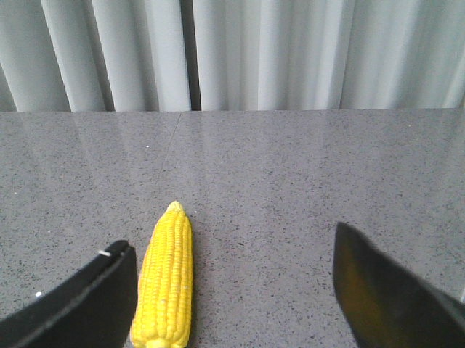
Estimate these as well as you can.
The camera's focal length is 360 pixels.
tool tip to the corn at pixel <162, 318>: 199 mm
